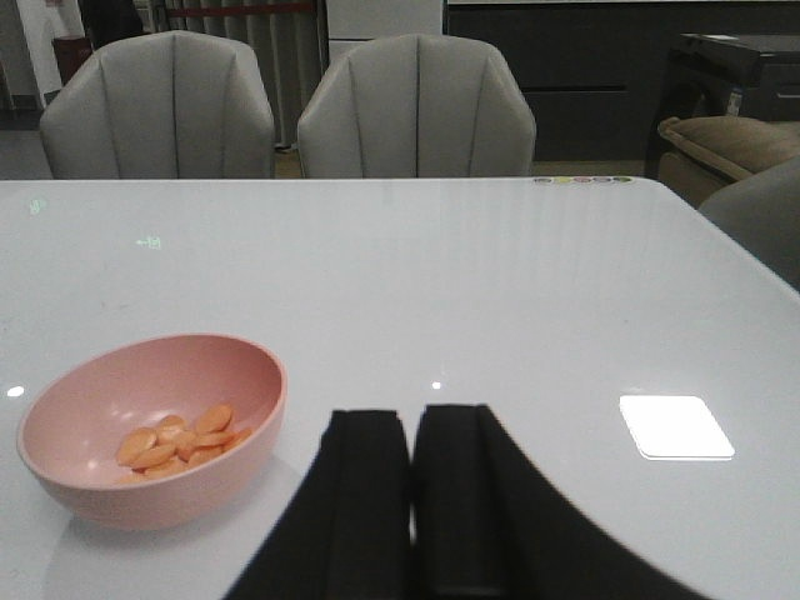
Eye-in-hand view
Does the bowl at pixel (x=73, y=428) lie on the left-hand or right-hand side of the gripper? left
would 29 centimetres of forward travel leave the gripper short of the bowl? no
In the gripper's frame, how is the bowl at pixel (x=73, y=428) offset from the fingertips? 17.6 centimetres left, 11.6 centimetres down, 18.2 centimetres forward
